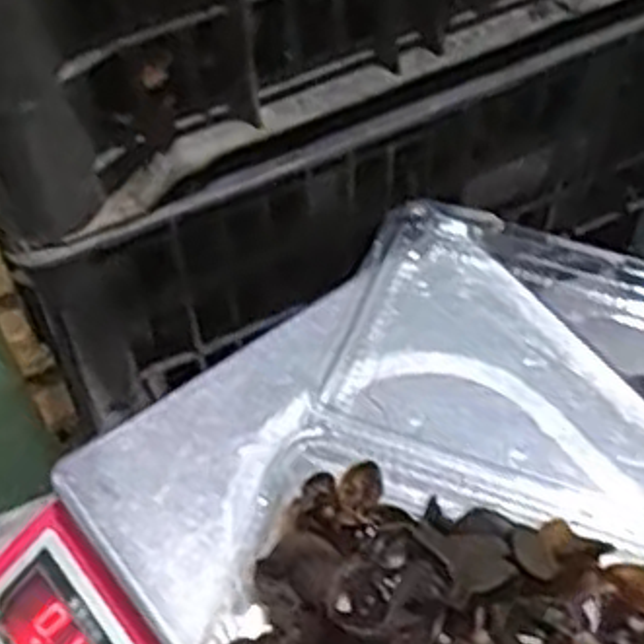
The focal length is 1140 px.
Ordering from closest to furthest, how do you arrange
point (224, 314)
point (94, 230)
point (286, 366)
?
1. point (94, 230)
2. point (286, 366)
3. point (224, 314)

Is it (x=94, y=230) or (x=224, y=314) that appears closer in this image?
(x=94, y=230)

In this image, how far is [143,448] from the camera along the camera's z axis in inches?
18.75

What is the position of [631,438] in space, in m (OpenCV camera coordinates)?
(0.130, 0.049, 0.477)

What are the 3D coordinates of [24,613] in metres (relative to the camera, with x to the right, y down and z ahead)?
(-0.128, 0.125, 0.488)

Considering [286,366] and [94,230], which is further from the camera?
[286,366]

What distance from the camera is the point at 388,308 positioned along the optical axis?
50.7 centimetres

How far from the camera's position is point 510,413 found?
483 millimetres

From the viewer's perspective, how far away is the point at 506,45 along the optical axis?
47.1cm

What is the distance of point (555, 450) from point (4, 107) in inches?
10.01

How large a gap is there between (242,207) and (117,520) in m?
0.14

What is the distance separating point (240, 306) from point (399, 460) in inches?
4.92

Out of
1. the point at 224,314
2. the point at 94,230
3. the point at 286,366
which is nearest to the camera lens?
the point at 94,230

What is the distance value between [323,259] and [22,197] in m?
0.17

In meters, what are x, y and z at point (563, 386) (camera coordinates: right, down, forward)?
(0.104, 0.028, 0.490)

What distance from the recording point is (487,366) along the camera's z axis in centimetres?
49.8

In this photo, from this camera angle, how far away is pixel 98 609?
0.47 meters

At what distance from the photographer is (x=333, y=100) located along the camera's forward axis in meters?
0.46

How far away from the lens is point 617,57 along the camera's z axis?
0.52 metres

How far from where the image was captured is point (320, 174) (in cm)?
47.9

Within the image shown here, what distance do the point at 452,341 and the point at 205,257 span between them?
0.11 metres

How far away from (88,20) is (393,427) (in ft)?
0.67

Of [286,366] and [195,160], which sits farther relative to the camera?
[286,366]
